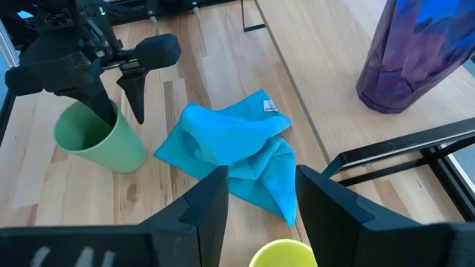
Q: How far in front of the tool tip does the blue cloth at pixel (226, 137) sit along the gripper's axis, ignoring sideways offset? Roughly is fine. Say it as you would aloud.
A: Two hundred forty-seven millimetres.
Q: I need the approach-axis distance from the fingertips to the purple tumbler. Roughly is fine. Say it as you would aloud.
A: One hundred seven millimetres.
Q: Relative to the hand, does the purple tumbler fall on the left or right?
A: Right.
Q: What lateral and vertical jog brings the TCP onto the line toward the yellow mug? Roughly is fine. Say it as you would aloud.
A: Thirty-nine millimetres right and one hundred sixty-five millimetres down.
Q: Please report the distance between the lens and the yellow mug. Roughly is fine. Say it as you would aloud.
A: Two hundred seventy-one millimetres.
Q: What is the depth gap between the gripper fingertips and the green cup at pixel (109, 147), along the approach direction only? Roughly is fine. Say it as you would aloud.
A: One hundred ninety-four millimetres.
